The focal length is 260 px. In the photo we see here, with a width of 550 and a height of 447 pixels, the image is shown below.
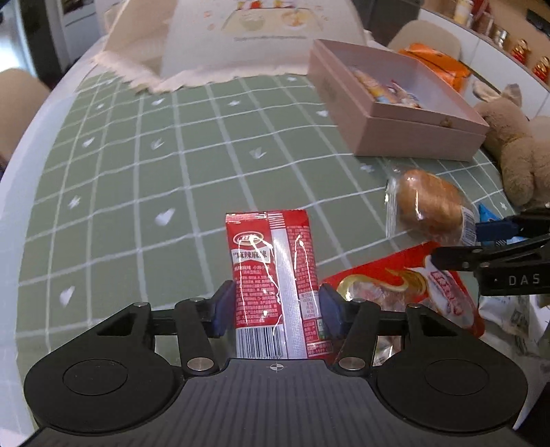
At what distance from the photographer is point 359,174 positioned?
23.8cm

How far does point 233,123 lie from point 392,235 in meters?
0.201

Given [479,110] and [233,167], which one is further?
[479,110]

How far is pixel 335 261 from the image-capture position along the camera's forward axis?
0.606 feet

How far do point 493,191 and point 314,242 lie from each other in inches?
11.20

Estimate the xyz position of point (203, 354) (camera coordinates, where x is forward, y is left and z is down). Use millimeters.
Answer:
(65, 20, 36)

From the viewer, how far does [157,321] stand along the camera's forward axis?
0.083 metres

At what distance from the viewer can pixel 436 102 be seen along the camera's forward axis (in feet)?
1.047

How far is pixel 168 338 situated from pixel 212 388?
0.108 m

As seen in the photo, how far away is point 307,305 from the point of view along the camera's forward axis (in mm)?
147

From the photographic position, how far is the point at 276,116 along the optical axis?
279mm

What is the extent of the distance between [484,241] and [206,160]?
282 millimetres

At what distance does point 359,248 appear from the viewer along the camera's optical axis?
19.3 centimetres

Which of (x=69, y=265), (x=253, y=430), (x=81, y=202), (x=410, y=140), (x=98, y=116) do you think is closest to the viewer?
(x=253, y=430)

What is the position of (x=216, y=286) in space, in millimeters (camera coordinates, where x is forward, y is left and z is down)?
(167, 40, 39)

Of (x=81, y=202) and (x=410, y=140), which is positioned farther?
(x=410, y=140)

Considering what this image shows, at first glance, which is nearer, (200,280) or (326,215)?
(200,280)

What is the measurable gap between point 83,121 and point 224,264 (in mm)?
317

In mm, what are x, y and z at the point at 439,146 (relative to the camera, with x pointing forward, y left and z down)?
(252, -196, -97)

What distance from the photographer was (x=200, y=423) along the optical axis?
41 millimetres

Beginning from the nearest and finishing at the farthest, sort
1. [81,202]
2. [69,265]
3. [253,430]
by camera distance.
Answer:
[253,430] → [69,265] → [81,202]

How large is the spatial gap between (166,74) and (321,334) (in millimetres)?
396

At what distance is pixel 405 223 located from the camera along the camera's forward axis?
0.204 m
